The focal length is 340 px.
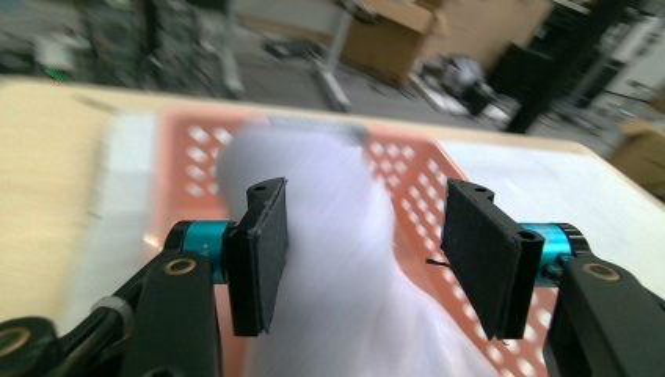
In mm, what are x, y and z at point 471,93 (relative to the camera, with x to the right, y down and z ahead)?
(1007, -690, 2467)

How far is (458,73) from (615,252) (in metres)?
2.310

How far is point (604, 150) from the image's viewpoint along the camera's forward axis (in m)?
2.837

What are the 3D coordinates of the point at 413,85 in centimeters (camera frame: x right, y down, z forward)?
(59.6, -76.1, 252.0)

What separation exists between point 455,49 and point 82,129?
10.105ft

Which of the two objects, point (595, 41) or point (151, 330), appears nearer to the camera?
point (151, 330)

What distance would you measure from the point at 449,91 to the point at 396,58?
519mm

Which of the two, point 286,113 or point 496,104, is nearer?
point 286,113

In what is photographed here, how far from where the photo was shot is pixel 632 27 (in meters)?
2.956

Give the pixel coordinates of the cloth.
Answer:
[345, 259]

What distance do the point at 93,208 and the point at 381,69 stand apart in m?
2.349

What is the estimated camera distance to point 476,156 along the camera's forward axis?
49.1 cm

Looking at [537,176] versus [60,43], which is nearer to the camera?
[537,176]

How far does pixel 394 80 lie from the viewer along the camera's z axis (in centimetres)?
240.5

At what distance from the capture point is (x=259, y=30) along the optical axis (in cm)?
234.4

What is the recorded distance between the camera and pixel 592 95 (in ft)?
11.468

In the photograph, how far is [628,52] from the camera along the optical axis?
3.111m

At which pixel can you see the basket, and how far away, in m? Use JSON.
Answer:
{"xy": [408, 173], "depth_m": 0.298}

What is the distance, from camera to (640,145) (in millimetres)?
2319
